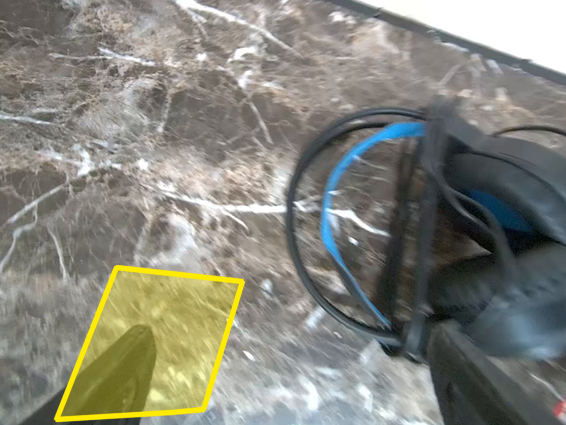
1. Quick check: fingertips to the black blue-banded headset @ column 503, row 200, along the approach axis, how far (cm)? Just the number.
10.8
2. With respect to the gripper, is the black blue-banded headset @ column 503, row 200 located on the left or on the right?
right
